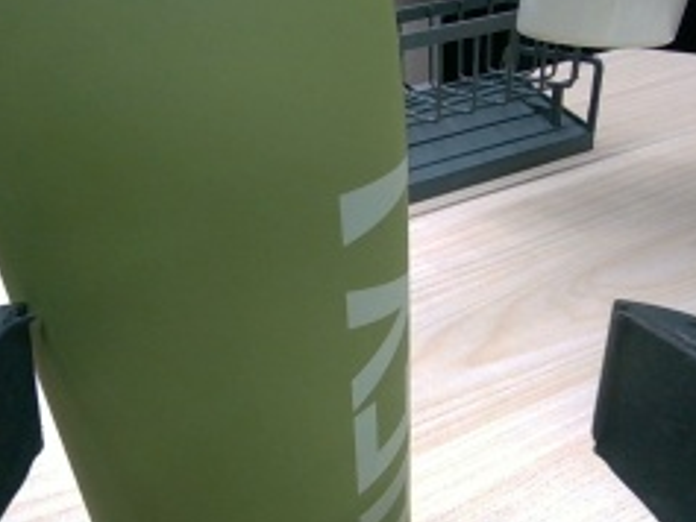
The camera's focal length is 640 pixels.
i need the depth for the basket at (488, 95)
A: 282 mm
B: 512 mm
B
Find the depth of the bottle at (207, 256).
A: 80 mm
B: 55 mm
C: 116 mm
A
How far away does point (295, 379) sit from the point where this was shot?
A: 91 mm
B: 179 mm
A
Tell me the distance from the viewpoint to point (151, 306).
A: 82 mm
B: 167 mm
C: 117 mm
A
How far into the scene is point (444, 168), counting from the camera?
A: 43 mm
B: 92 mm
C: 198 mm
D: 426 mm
D
